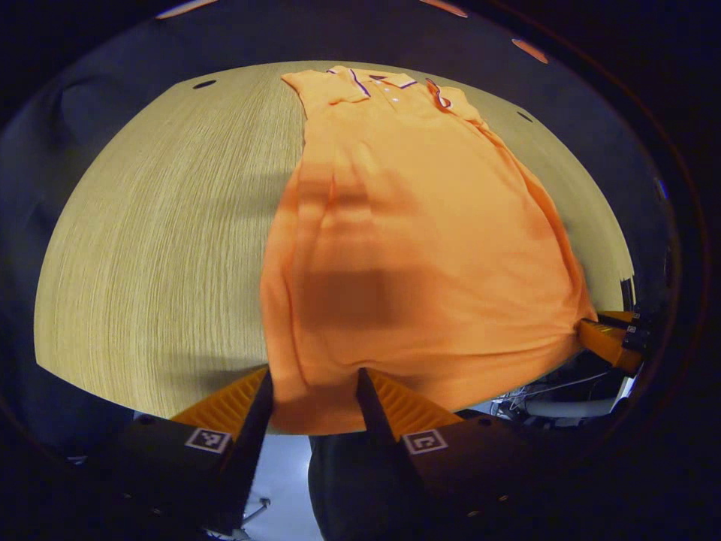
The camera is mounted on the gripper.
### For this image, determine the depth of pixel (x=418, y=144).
0.230 m

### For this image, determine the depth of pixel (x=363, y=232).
0.172 m

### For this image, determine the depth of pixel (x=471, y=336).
0.157 m

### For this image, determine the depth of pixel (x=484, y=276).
0.176 m

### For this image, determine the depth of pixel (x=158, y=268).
0.141 m

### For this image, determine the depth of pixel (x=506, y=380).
0.151 m

